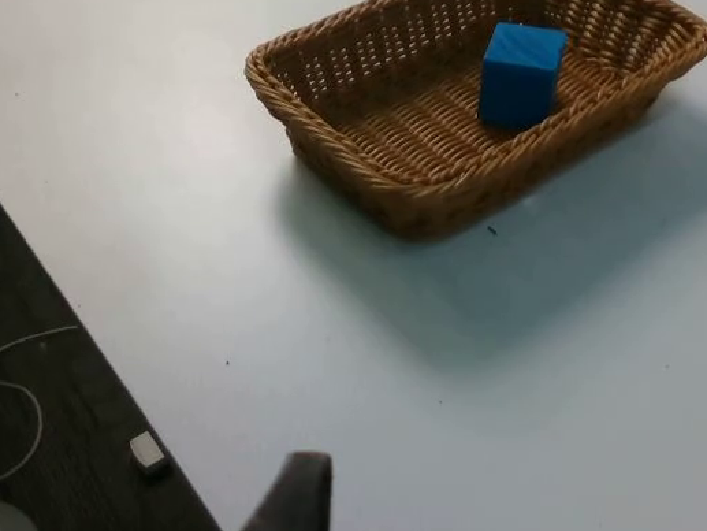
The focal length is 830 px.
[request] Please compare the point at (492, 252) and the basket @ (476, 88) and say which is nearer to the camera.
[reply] The point at (492, 252)
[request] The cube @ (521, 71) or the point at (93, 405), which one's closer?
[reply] The cube @ (521, 71)
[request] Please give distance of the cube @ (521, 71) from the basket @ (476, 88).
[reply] 75 millimeters
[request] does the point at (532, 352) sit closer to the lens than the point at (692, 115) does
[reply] Yep
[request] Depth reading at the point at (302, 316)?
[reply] 498 millimeters
